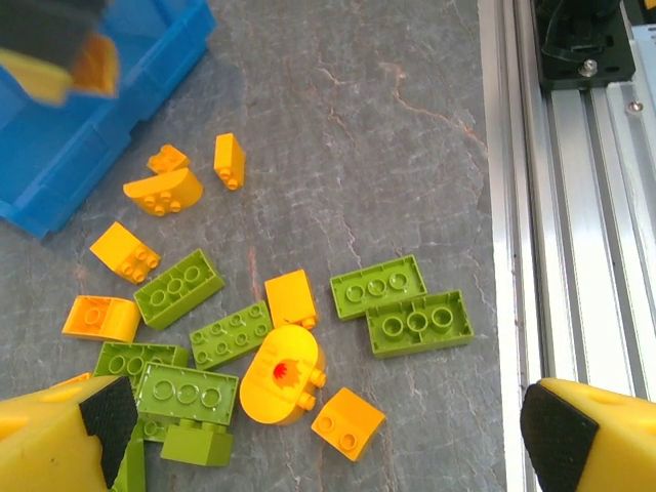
[request] From the camera, how far is the small orange brick located at x=347, y=421? Use centimetres.
[reply] About 24cm.
[request] From the camera, how far is the green bricks located at x=405, y=308? Use centimetres.
[reply] About 28cm.
[request] From the camera, how far is the spot at x=385, y=244? Use centimetres.
[reply] About 32cm.
[request] From the camera, how far is the spot at x=372, y=237? Use centimetres.
[reply] About 32cm.
[request] From the camera, how far is the spot at x=241, y=40? Use centimetres.
[reply] About 49cm.
[request] From the camera, how far is the spot at x=117, y=448? Use centimetres.
[reply] About 9cm.
